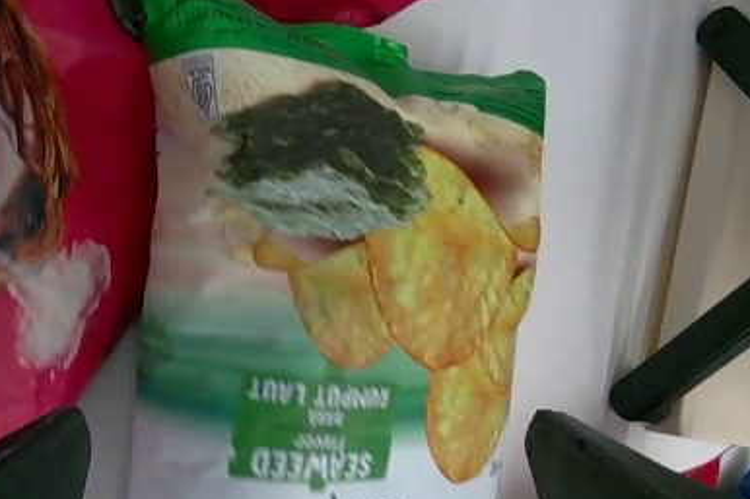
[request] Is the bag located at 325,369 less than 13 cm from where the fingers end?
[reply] yes
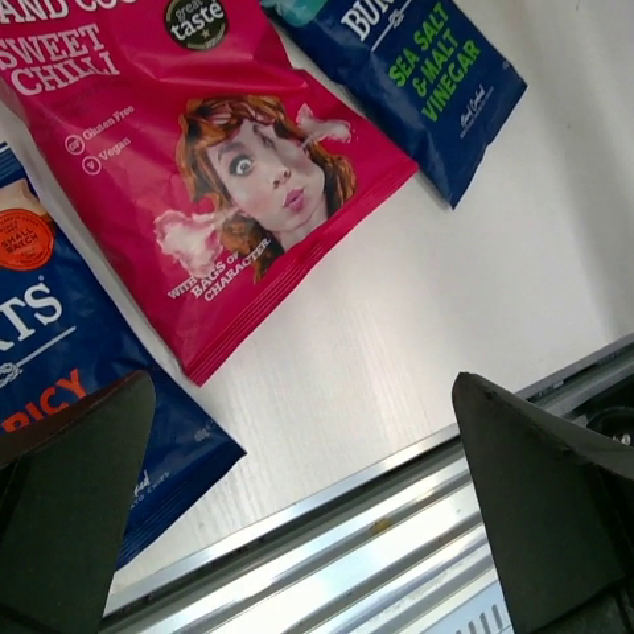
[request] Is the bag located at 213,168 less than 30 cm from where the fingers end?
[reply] yes
